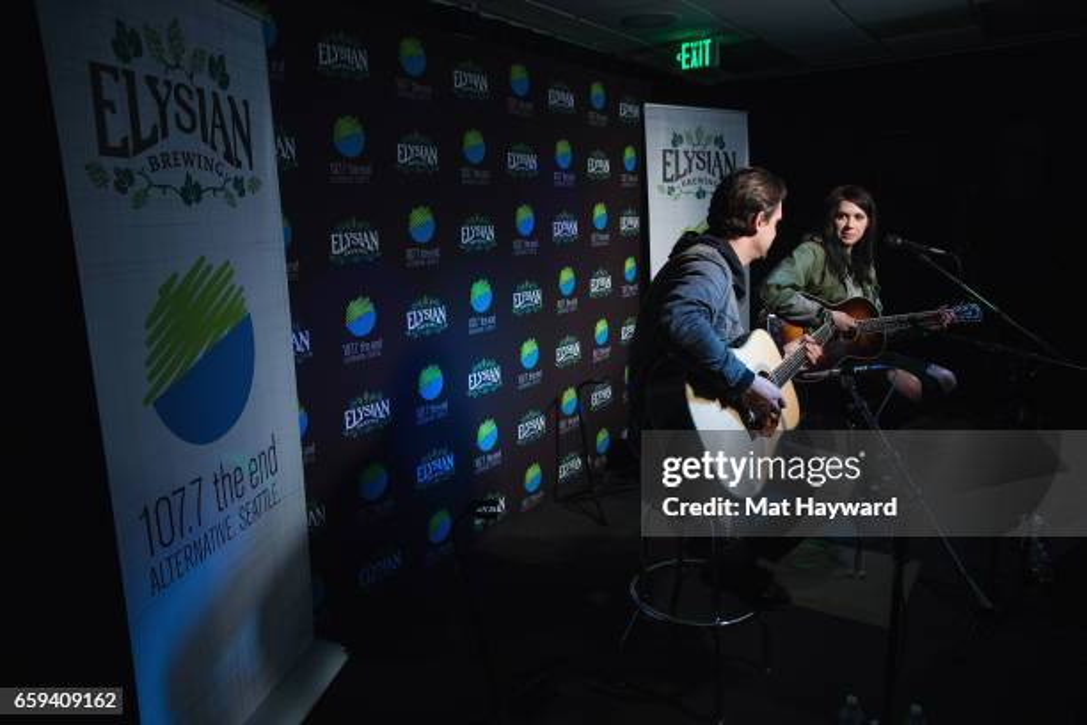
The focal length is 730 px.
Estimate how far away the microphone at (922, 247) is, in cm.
315.7
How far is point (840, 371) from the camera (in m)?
2.199
